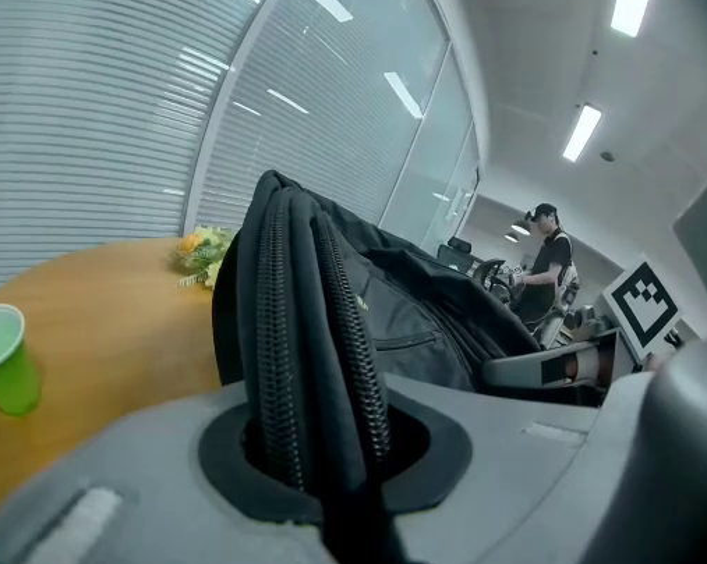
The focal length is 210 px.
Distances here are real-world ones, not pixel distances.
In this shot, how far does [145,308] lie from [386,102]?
1.235 m

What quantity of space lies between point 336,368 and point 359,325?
1.9 cm

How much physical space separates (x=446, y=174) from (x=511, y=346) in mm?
2258

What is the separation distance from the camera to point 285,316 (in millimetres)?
76

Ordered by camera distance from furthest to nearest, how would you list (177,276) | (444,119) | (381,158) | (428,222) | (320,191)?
1. (428,222)
2. (444,119)
3. (381,158)
4. (320,191)
5. (177,276)

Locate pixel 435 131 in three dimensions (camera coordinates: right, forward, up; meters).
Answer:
(0.665, 1.371, 1.137)

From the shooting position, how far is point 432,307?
22.9 centimetres

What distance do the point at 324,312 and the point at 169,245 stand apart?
1.717 ft

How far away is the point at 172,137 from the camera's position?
35.2 centimetres

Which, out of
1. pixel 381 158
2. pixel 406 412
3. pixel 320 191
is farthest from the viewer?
pixel 381 158

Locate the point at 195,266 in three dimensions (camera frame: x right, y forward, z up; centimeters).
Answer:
(-29.1, 32.5, 2.6)

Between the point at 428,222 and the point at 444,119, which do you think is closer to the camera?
the point at 444,119

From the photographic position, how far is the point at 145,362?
15.9 cm

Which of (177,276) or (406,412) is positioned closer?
(406,412)

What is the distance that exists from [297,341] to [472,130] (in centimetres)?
297.8

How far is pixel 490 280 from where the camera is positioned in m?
0.908

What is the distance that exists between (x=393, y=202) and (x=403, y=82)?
29.40 inches

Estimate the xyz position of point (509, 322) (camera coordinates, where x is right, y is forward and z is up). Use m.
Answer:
(0.168, 0.204, -0.044)

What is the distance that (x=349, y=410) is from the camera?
0.219 feet

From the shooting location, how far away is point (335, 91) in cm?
63.1

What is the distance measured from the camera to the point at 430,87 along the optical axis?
3.420 feet

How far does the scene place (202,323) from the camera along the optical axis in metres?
0.252

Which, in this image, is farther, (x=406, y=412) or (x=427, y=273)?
(x=427, y=273)
